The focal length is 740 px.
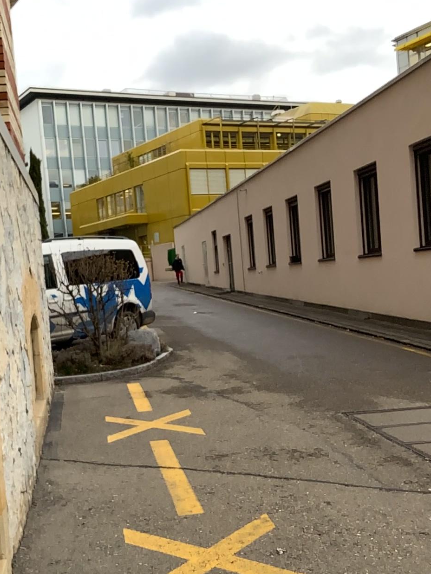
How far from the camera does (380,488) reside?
442 cm

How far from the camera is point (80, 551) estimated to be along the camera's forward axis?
361cm

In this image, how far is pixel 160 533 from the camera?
3.83 m

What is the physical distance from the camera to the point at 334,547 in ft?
11.7

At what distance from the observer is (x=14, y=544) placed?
3.65m

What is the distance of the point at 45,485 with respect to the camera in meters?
4.67

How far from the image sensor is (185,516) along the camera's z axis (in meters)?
4.08
